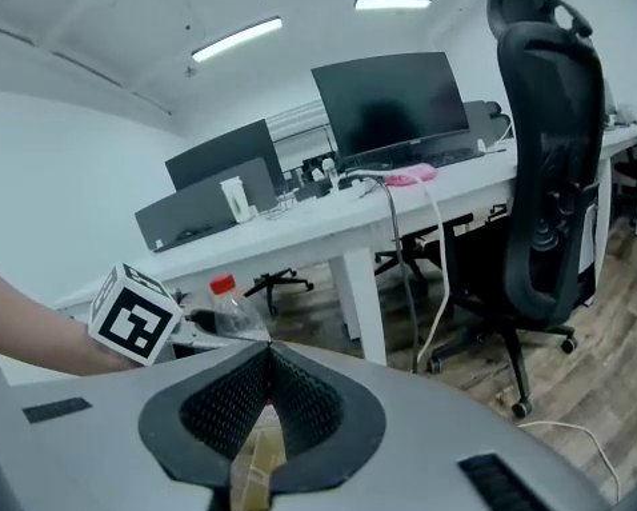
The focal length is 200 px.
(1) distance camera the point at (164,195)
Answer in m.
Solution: 2.087 meters.
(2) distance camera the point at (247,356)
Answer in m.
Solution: 0.090 meters.
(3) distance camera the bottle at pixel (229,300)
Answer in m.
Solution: 0.235 meters.
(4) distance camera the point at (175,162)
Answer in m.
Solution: 0.848 meters.
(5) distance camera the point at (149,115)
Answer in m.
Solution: 1.971 meters.
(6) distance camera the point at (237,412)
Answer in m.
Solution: 0.076 meters.
